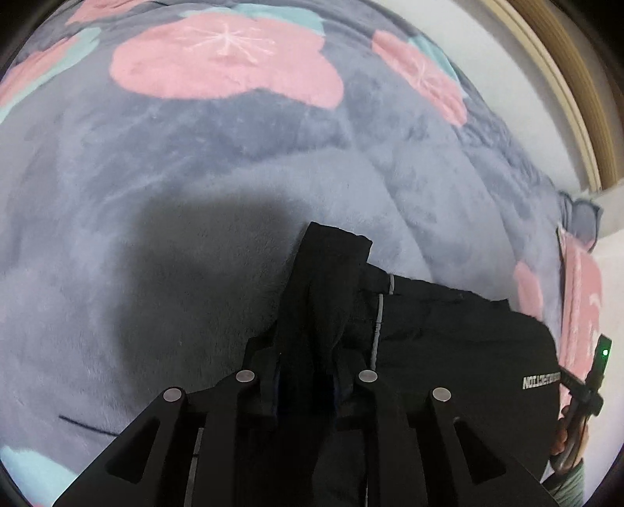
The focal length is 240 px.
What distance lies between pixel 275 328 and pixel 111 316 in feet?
0.284

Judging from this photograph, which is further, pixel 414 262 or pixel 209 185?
pixel 414 262

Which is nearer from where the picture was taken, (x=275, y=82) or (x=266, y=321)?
(x=266, y=321)

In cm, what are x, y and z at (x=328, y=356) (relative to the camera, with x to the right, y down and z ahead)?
(1.0, 4.3, 10.9)

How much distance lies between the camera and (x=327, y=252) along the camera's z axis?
5.20 inches

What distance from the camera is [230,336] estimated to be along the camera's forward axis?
0.364 ft

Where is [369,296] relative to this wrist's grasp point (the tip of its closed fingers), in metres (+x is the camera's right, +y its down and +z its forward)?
(0.038, -0.016, 0.015)

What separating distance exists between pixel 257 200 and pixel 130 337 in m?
0.101

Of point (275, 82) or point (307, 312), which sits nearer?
point (307, 312)

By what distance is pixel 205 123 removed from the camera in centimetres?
12.2

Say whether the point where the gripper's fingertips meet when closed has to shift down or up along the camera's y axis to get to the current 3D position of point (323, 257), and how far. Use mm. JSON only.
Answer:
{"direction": "up", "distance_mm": 39}

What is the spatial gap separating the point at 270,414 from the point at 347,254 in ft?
0.305

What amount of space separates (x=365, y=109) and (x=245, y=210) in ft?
0.521

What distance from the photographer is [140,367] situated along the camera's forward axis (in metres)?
0.088

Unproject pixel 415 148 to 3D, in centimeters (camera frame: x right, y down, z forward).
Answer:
(11.1, -12.2, 21.2)

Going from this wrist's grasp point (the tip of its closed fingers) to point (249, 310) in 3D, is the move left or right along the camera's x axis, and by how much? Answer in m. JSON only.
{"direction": "left", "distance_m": 0.029}

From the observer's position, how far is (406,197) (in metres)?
0.183

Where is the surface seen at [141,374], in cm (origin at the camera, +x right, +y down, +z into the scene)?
(-8.1, 5.3, 8.8)

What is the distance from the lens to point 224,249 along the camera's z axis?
118 mm

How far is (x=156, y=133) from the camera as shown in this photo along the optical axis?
0.356ft

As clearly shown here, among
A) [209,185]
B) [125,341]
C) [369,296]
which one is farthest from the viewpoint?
[369,296]

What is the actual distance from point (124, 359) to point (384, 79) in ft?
1.145

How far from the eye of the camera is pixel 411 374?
0.140m

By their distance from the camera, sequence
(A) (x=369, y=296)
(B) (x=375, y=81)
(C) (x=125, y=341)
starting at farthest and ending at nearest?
(B) (x=375, y=81) > (A) (x=369, y=296) > (C) (x=125, y=341)

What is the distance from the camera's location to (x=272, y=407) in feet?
0.225

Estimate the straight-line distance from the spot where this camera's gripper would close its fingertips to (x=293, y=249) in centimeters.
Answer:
4.4
